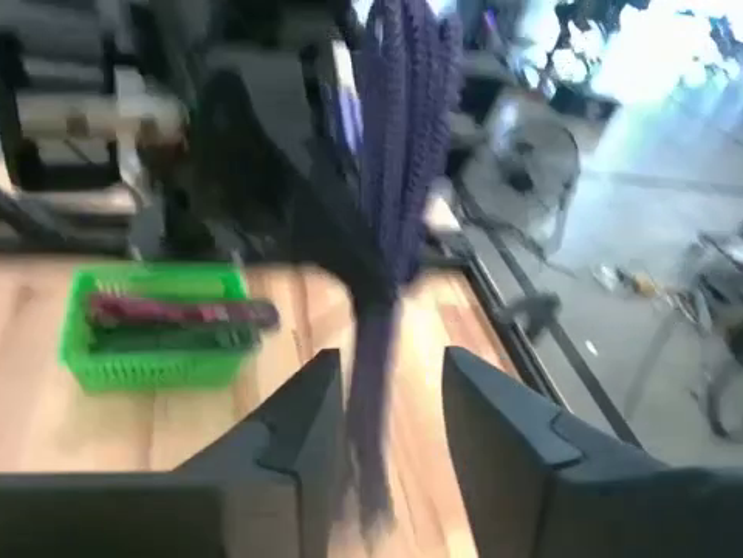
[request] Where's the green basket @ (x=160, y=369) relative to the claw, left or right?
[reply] left
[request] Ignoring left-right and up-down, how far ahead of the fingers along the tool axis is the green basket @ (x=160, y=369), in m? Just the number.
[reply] 0.271
